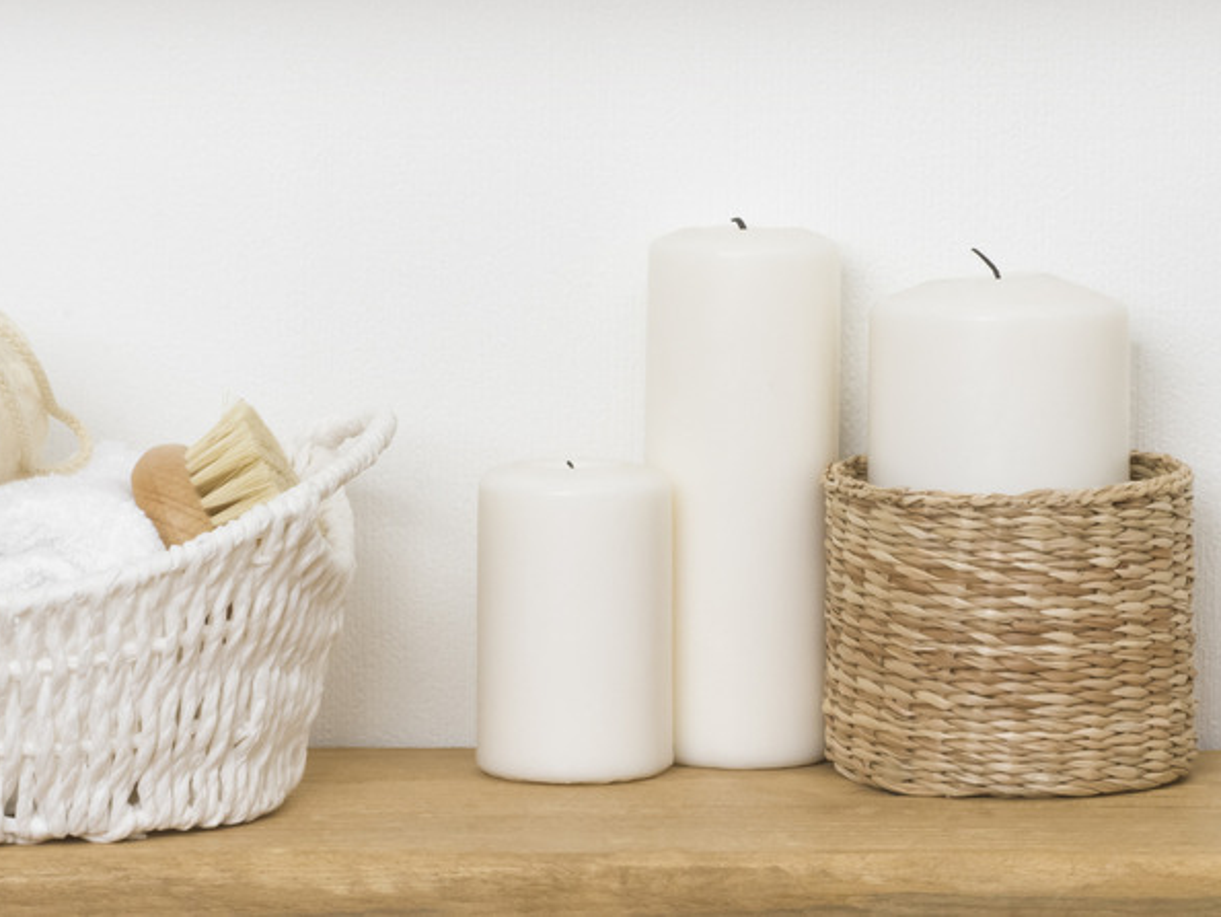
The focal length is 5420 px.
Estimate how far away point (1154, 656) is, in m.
1.555
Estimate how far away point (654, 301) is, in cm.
159.5
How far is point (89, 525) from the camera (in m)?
1.510
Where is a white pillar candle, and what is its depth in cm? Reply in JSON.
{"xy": [749, 484], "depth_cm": 159.1}
